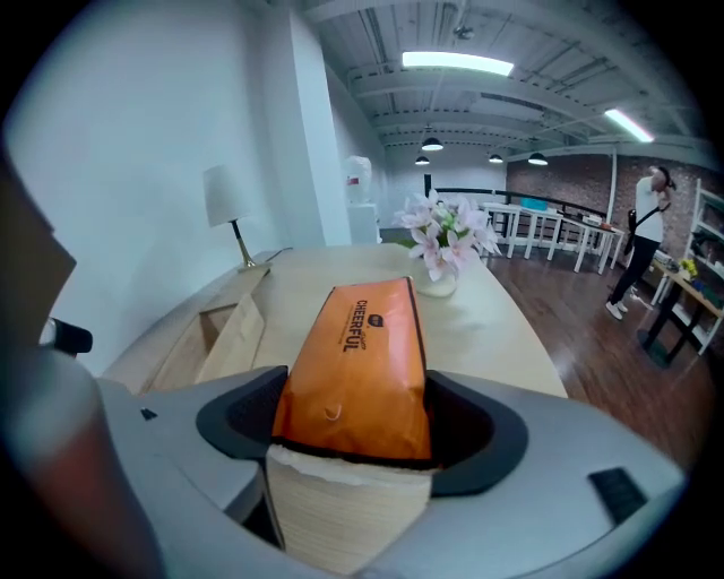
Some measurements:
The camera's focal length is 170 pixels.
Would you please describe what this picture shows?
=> A gripper is at a pale table with a packet between its jaws, near a vase of flowers and a lamp, while a person stands in the background of a large room.
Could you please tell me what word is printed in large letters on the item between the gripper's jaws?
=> The word "CHEERFUL" is printed on it in large dark letters.
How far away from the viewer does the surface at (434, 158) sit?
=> about 393.6 cm
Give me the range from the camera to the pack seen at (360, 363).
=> about 9.8 cm
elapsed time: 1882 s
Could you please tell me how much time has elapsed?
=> 1882 seconds
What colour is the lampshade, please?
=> White or off-white
